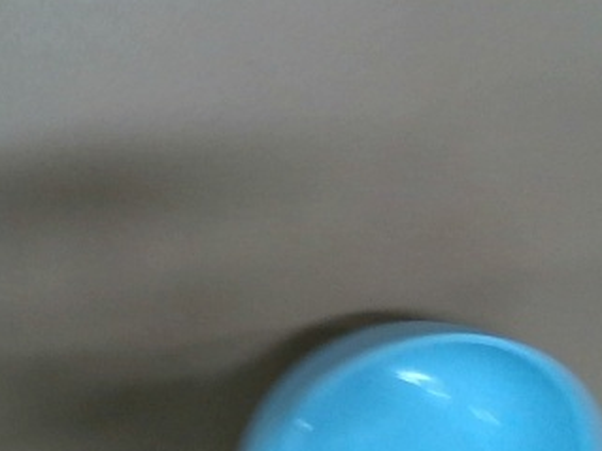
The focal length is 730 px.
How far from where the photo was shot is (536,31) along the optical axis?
10.69 inches

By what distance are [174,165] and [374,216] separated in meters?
0.076

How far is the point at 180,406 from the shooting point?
0.269 m

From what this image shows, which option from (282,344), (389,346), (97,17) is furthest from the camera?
(282,344)

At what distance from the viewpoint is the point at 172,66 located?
23.7 centimetres

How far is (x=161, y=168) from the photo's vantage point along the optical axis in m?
0.244

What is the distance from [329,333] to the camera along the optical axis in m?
0.279

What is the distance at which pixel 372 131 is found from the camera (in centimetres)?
26.3

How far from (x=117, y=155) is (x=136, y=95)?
0.068ft

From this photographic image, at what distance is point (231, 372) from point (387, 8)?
0.465ft

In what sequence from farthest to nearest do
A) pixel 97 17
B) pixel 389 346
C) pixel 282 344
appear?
pixel 282 344, pixel 389 346, pixel 97 17

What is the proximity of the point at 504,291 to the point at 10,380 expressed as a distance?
0.190 meters

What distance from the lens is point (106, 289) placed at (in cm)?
24.9

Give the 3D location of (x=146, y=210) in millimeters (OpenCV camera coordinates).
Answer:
(-53, -5, 246)

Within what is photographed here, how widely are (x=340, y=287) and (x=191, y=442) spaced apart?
81mm

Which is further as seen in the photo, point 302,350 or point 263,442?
point 302,350

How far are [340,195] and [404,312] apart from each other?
0.182 ft

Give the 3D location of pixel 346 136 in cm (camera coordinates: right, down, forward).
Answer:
(1.6, -3.1, 26.1)

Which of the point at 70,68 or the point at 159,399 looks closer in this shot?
the point at 70,68

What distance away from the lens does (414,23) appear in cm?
25.7

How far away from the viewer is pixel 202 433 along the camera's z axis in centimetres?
27.4

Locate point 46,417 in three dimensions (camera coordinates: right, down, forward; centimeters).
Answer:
(-9.1, 6.9, 25.5)

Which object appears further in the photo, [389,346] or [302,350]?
[302,350]
